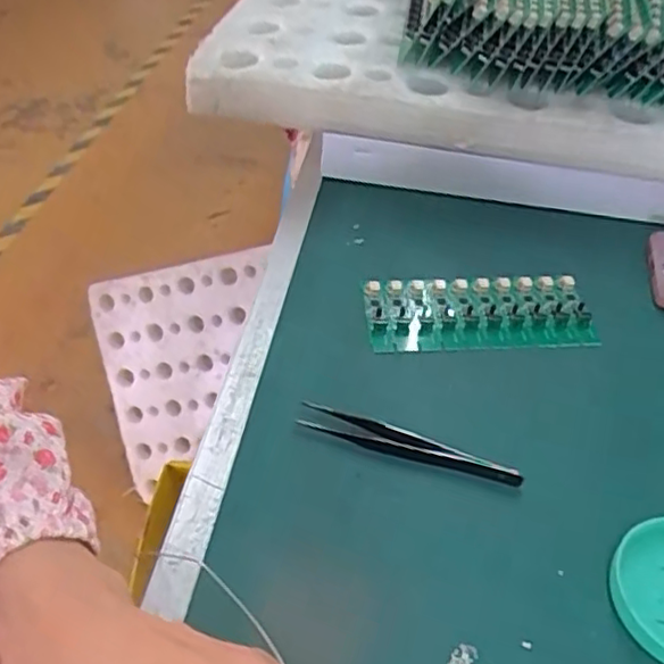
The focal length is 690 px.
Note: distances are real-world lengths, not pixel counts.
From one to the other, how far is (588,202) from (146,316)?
0.740 metres

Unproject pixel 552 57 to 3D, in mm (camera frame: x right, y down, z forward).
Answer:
(145, -181, 457)

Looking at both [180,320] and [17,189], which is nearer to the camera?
[180,320]

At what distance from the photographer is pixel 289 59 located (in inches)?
19.87

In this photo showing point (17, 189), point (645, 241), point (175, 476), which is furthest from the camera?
point (17, 189)

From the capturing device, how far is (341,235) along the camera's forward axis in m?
0.472

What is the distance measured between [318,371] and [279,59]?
25.3 cm

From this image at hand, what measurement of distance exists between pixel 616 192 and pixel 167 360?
75.4 centimetres

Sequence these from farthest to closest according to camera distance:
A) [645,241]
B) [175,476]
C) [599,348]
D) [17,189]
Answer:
[17,189] → [175,476] → [645,241] → [599,348]

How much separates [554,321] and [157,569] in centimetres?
26.5

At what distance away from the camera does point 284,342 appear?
38.9 cm

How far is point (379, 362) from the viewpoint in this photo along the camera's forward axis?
39.4cm

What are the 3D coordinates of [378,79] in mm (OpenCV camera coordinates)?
(32, -174, 476)

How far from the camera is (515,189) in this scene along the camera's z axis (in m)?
0.498

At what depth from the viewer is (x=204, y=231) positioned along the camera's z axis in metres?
1.866

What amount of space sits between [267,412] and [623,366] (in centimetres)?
21.0

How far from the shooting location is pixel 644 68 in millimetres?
454

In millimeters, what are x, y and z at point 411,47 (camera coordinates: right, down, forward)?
(57, -207, 503)

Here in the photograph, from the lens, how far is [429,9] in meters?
0.477

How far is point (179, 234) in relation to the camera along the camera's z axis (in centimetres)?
191.7

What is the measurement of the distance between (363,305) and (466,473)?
0.130 meters

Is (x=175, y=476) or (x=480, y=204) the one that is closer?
(x=480, y=204)

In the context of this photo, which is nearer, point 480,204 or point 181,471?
point 480,204
